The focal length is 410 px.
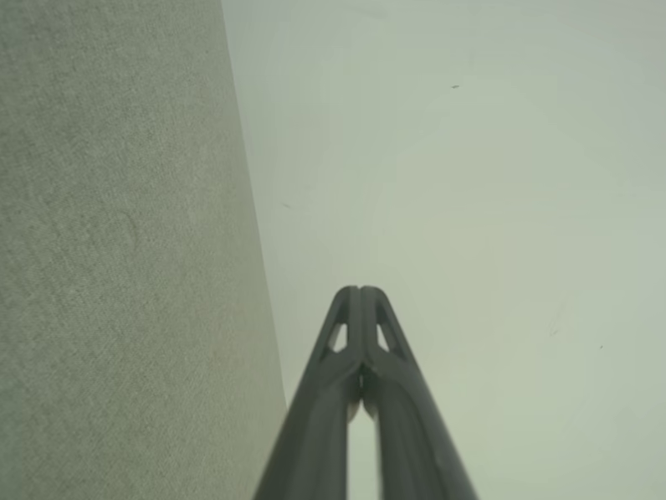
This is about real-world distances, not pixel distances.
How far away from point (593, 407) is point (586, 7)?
2.291ft

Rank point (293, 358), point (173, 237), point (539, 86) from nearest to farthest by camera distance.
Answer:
point (173, 237), point (539, 86), point (293, 358)

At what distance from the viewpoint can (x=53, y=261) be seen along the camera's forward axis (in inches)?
6.35

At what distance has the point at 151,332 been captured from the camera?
0.740 ft

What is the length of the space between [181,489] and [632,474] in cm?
98.2

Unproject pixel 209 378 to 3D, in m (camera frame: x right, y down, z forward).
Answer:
(-0.092, 0.097, 0.301)

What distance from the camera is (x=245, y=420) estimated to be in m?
0.385

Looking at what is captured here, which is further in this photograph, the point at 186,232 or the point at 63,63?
the point at 186,232

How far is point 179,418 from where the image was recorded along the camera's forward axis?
0.839 feet

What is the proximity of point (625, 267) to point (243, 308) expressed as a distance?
23.91 inches

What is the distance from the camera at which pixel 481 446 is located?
0.779 meters

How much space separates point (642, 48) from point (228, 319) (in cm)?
58.4

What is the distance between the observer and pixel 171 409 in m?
0.248

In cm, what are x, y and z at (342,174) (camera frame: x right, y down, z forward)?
(1.7, -11.3, 62.6)

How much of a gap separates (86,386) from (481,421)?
75.6cm

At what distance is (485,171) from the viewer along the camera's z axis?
1.975ft

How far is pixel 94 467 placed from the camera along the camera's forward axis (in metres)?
0.182

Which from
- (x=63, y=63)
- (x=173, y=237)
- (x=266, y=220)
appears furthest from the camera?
(x=266, y=220)

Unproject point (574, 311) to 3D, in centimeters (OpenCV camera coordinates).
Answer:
(41.7, 10.4, 67.0)

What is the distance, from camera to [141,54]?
221mm

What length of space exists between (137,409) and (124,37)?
18.9 cm

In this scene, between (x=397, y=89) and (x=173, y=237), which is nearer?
(x=173, y=237)

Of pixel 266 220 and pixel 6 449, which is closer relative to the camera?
pixel 6 449
